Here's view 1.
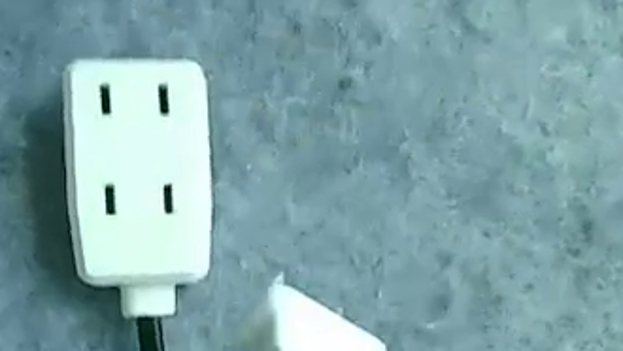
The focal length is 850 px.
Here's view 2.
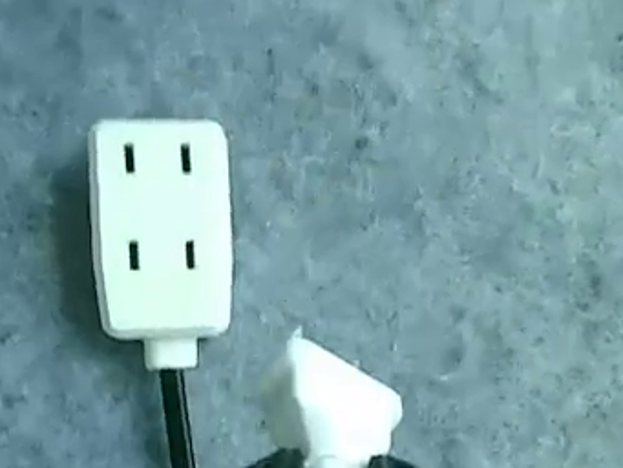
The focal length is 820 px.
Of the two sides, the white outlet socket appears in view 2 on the left.
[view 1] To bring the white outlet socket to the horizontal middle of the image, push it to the right.
